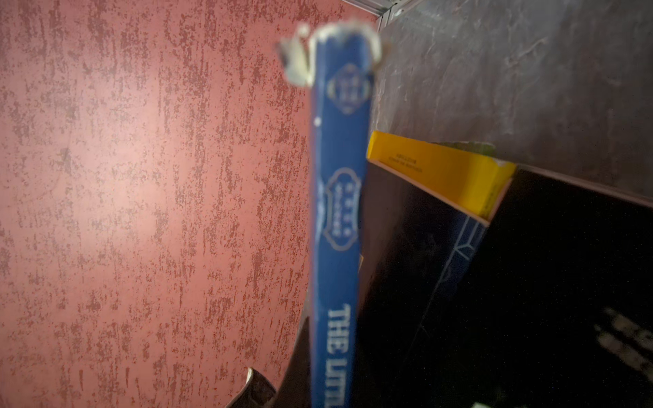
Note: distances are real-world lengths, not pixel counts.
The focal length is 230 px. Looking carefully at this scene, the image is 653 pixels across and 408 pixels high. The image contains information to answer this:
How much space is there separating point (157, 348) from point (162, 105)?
0.512 m

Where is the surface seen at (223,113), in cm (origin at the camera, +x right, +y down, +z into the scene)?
(-18.7, -15.4, 41.2)

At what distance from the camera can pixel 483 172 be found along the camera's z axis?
121 mm

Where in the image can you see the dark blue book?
[339, 212]

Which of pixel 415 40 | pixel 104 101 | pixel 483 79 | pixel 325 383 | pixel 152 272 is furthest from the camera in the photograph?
pixel 152 272

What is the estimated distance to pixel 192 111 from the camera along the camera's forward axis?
399mm

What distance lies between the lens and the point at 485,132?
0.161 meters

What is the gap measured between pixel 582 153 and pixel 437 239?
0.075 meters

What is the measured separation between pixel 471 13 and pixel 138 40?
0.457m

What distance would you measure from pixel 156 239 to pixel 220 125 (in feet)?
0.818

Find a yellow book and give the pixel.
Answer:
(439, 172)

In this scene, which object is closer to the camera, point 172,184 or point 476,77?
point 476,77

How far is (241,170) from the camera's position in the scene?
1.480 ft

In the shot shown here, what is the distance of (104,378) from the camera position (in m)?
0.532

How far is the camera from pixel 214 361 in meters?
0.595

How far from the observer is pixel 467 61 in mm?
184

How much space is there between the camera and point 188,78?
38.3cm

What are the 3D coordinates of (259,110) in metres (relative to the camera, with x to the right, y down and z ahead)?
(-0.124, -0.164, 0.424)

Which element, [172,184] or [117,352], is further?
[117,352]
